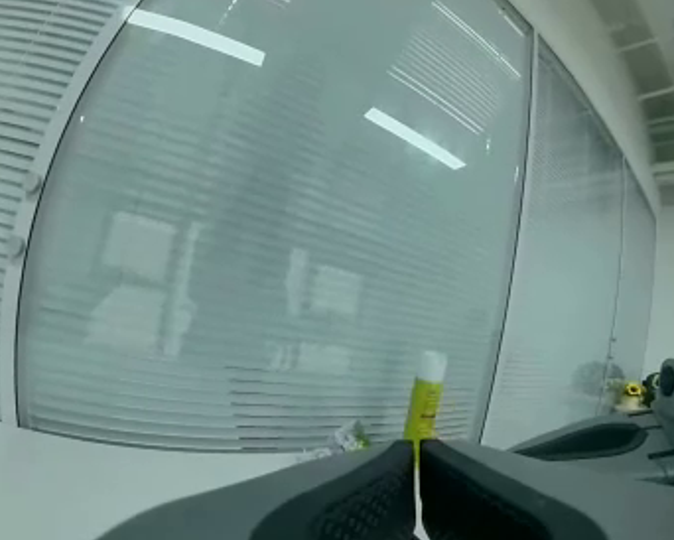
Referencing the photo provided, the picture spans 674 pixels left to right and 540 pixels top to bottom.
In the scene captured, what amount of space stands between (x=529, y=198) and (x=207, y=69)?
3.062 ft

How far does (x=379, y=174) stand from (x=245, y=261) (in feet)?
1.087

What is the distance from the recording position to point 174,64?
1.567 feet

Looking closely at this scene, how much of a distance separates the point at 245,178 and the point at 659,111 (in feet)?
11.513

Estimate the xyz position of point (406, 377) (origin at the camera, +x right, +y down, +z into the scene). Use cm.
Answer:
(15.8, 25.3, 65.3)

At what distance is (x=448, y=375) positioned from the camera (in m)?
0.700

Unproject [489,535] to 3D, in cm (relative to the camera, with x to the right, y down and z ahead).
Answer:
(3.6, 6.9, 5.3)

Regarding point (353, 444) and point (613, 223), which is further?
point (613, 223)

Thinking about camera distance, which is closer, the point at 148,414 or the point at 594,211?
the point at 148,414

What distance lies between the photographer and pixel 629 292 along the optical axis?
1312 millimetres

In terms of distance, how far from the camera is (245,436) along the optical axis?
20.15 inches

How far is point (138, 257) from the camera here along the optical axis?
1.523 ft

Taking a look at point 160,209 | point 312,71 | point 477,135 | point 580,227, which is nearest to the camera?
point 160,209

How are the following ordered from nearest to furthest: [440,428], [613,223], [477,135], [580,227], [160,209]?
[160,209] → [440,428] → [477,135] → [580,227] → [613,223]

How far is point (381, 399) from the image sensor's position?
0.626m

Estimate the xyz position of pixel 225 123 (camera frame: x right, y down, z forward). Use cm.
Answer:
(-20.5, -26.2, 51.8)

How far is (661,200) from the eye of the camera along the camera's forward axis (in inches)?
68.82

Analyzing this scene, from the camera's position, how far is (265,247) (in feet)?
1.788

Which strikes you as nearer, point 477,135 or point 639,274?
point 477,135

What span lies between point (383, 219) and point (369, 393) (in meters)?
0.382

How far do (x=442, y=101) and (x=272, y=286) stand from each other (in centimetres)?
63.3

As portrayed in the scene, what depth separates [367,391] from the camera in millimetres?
616

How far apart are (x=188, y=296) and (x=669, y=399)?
0.584 meters
